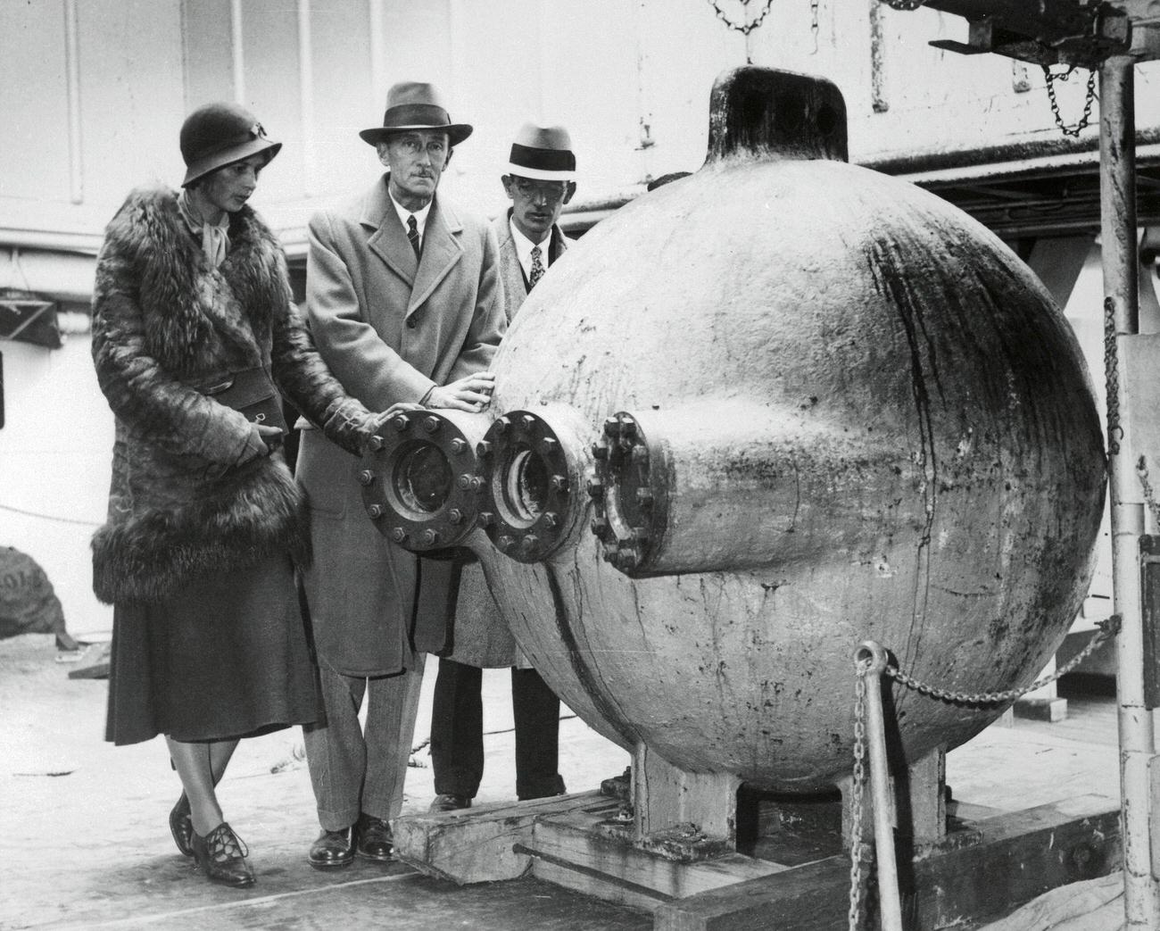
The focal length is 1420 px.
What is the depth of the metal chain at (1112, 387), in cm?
310.5
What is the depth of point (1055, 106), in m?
3.429
